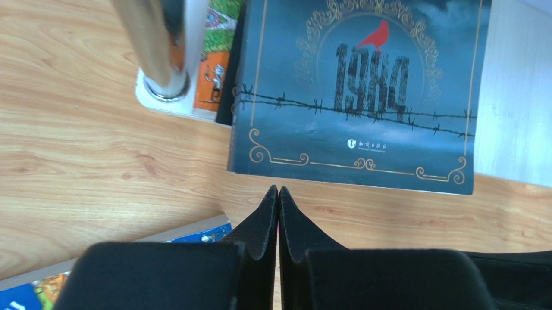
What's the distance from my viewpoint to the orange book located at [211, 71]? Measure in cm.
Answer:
It's 16.5 cm away.
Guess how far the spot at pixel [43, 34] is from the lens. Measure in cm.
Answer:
I'd say 22.5 cm.
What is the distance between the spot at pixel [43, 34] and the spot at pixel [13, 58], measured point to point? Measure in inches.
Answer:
~1.1 in
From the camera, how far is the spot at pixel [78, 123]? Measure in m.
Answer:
Close to 0.233 m.
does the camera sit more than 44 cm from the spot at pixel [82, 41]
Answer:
No.
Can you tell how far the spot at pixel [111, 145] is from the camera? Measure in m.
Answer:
About 0.241 m.
